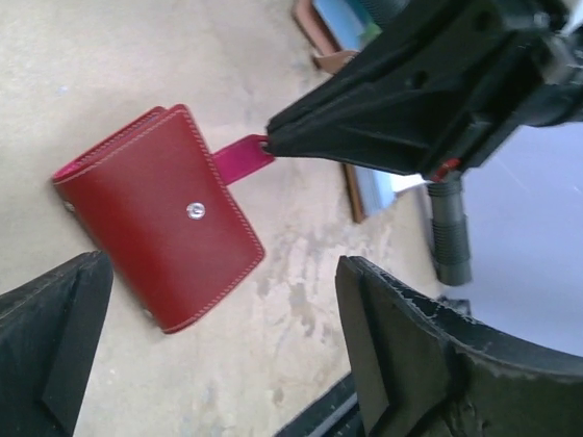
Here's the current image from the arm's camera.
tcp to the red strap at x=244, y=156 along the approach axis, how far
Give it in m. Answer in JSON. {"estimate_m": 0.098}
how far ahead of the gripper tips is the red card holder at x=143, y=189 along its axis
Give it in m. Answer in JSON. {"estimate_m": 0.066}
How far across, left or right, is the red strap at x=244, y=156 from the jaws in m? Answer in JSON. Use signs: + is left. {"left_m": -0.007}
